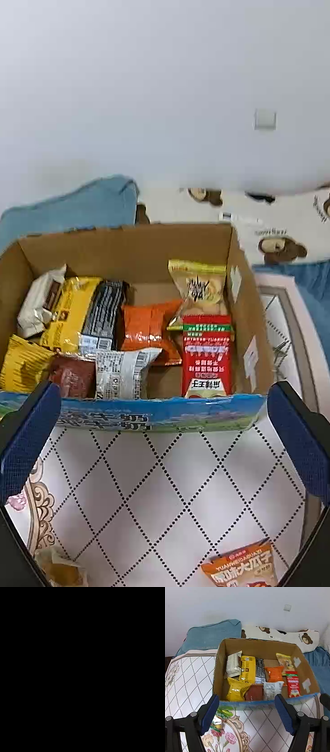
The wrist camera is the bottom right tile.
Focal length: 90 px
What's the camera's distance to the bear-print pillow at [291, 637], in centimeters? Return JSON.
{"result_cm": 95.4}

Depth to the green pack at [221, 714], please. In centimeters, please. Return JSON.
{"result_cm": 27.9}

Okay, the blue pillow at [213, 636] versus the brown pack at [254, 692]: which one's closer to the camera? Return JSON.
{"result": "brown pack"}

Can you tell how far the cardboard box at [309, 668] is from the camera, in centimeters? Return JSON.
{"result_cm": 30.8}

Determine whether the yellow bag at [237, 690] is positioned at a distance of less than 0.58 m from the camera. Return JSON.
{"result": true}

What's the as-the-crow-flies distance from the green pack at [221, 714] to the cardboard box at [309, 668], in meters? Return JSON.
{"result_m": 0.358}

